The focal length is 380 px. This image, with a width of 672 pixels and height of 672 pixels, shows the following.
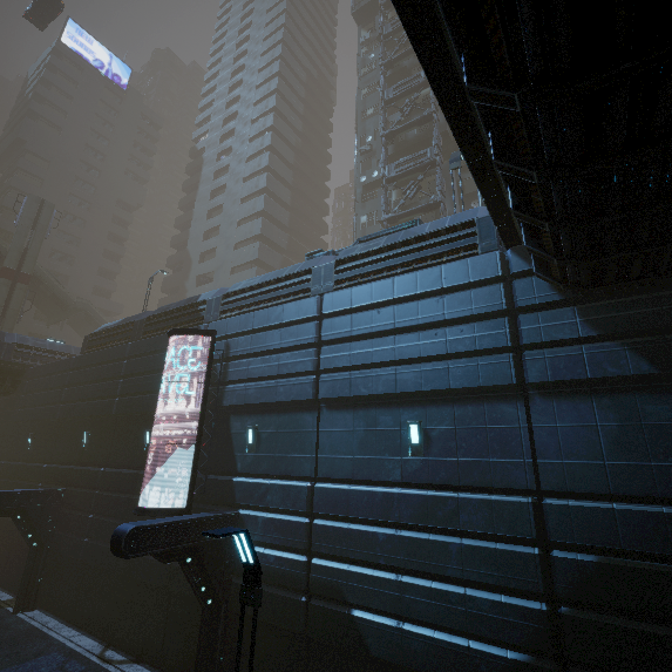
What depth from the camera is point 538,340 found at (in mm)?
8614

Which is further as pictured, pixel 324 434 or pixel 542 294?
pixel 324 434

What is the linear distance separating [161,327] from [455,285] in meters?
14.9

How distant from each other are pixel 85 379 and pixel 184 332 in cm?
1025

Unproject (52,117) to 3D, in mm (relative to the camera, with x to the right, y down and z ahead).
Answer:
(-40031, -30852, 53191)

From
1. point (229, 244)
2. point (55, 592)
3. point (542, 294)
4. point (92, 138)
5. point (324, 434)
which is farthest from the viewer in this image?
point (92, 138)

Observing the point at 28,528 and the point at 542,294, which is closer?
the point at 542,294

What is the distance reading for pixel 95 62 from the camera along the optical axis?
5920 centimetres

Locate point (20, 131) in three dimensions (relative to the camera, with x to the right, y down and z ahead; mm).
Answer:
(-41534, -26946, 49862)

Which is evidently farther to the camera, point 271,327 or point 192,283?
point 192,283

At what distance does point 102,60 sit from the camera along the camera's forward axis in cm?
6020

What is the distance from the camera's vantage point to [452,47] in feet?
16.5

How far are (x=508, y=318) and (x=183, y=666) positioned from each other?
14.4 m

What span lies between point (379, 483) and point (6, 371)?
27423 millimetres

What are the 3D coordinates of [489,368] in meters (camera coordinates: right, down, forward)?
(3.76, 0.80, 9.09)

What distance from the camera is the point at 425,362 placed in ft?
33.3

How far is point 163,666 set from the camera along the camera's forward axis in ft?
41.8

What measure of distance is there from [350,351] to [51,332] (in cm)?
5204

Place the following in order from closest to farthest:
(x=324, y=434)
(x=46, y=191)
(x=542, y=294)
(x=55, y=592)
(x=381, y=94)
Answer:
(x=542, y=294)
(x=324, y=434)
(x=55, y=592)
(x=381, y=94)
(x=46, y=191)

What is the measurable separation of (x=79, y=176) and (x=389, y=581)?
66815 mm

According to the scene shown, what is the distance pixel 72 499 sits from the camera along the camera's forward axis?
1839 cm

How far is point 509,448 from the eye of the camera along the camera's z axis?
8597 mm

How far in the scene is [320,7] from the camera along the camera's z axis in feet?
194
